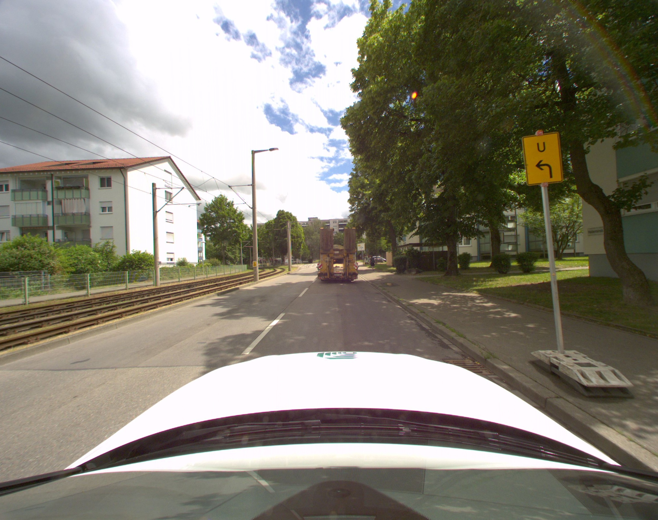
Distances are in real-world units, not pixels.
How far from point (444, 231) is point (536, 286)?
219 inches

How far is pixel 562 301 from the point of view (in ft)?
20.7

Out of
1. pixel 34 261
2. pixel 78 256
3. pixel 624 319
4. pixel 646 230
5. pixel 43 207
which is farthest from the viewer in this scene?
pixel 43 207

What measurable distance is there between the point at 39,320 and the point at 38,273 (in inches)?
370

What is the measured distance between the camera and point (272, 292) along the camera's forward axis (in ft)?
38.7

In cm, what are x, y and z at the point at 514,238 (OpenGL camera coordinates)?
(2355, 263, -3212)

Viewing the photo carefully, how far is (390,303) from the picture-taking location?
839 cm

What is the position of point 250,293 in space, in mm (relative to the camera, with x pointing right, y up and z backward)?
(-3871, -1610, -11485)

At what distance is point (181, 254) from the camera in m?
35.3

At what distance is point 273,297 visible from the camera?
397 inches

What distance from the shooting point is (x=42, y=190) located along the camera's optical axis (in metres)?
26.5

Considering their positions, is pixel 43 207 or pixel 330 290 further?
pixel 43 207

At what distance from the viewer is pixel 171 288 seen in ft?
56.2

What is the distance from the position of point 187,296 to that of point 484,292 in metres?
12.3

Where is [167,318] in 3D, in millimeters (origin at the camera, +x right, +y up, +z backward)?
(-4568, -1633, -6767)

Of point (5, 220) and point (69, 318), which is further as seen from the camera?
point (5, 220)

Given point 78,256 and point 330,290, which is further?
point 78,256

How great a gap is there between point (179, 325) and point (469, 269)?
1901 cm

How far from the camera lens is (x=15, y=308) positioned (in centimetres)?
952

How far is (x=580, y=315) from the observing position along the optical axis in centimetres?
513

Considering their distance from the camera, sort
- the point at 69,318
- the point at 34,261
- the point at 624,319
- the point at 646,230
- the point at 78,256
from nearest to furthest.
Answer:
the point at 624,319 → the point at 69,318 → the point at 646,230 → the point at 34,261 → the point at 78,256

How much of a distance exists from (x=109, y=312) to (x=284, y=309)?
640 cm

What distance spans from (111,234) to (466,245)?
41.9 metres
